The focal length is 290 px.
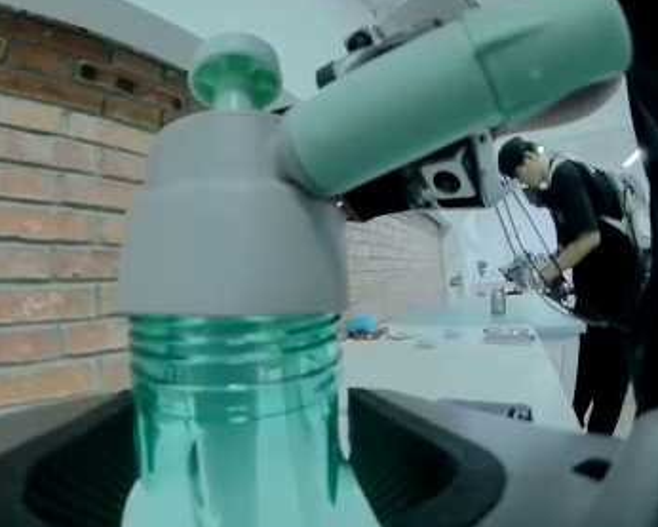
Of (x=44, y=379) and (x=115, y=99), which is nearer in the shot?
(x=44, y=379)

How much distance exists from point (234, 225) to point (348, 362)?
788mm

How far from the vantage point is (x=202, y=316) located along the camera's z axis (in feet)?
0.21

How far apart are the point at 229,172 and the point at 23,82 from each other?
1.743ft

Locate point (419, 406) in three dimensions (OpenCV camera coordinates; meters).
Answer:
(0.027, 0.041, 0.080)

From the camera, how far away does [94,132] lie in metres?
0.35

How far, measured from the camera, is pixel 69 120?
0.31 metres

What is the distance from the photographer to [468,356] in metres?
0.78

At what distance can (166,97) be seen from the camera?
47.5cm

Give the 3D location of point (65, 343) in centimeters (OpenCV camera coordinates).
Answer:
(-37.0, 12.4, 29.4)

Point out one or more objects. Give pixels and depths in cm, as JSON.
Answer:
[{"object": "bottle", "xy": [227, 396], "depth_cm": 6.5}]

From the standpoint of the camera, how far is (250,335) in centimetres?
6.7

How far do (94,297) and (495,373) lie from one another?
0.82m

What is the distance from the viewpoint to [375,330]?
1082 millimetres

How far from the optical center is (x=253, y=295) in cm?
6.7

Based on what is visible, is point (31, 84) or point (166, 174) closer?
point (166, 174)

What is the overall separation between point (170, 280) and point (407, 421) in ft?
0.23

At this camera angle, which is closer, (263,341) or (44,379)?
(263,341)
